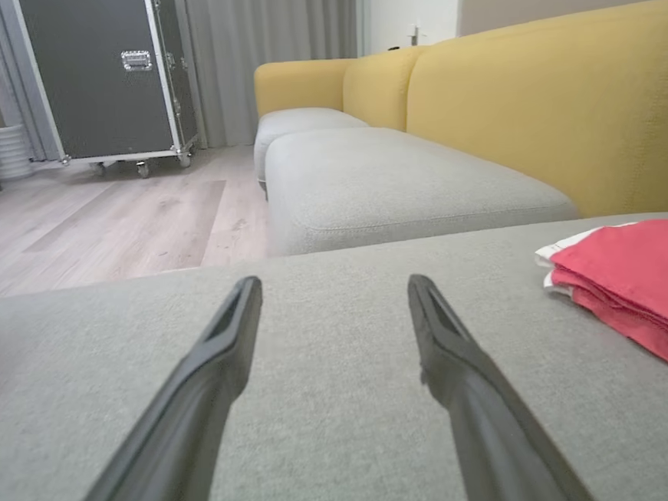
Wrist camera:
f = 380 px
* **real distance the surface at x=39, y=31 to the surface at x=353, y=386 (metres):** 2.74
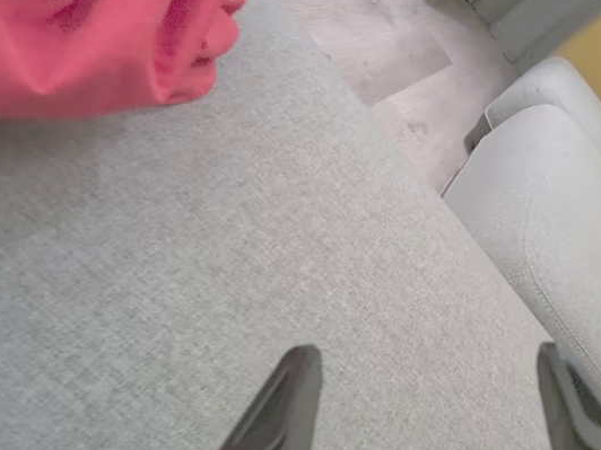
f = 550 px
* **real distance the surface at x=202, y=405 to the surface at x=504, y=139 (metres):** 1.20
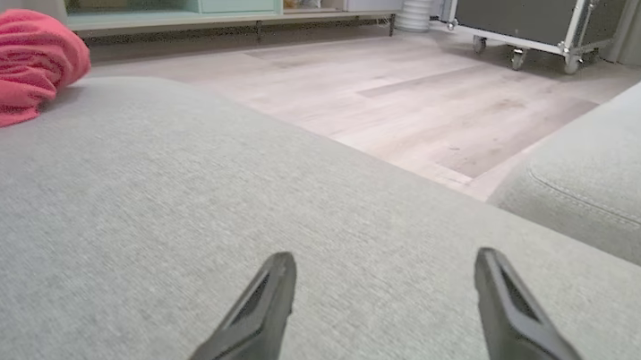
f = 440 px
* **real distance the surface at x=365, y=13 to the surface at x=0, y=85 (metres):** 2.59
